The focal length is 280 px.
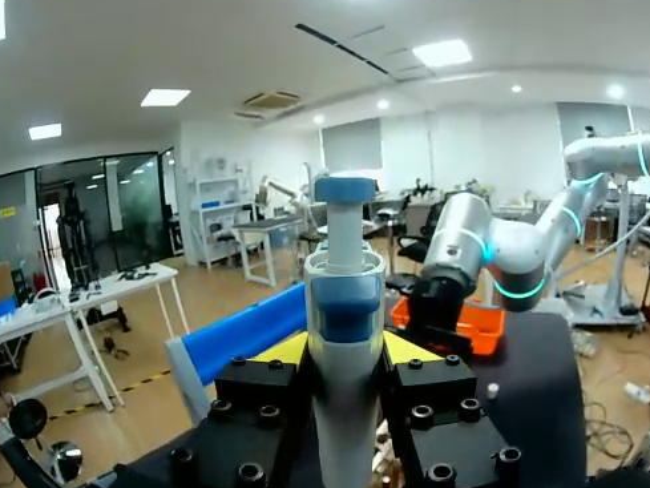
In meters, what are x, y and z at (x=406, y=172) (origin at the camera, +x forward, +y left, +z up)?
(5.412, -1.631, 1.444)

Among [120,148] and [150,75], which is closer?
[150,75]

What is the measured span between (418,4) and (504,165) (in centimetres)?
369.3

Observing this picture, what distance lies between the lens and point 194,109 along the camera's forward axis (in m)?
3.814

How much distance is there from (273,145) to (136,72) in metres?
3.742

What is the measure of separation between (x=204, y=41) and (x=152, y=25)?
1.934 feet

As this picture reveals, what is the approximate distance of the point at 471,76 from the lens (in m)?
2.913

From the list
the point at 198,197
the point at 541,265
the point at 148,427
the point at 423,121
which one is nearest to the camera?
the point at 541,265

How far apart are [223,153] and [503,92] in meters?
5.032

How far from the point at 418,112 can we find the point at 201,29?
4.425m

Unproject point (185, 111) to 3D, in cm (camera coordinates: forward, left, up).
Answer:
(378.6, 228.6, 209.1)

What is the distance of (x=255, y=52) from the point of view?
2353 mm

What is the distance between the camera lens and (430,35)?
210.0 centimetres

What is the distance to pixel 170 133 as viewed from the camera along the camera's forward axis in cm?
464.9

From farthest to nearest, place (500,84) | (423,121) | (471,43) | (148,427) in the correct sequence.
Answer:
(423,121)
(500,84)
(471,43)
(148,427)

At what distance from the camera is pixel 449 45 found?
2.190 meters

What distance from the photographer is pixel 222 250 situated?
15.383 ft

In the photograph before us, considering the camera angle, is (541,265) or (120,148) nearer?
(541,265)

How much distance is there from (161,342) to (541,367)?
2.654m

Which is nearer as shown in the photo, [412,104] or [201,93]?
[201,93]

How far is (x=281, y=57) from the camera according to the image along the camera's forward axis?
2.553m

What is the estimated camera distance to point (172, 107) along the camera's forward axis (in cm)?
344.6

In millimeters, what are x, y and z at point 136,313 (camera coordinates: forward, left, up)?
(2746, 2248, -844)
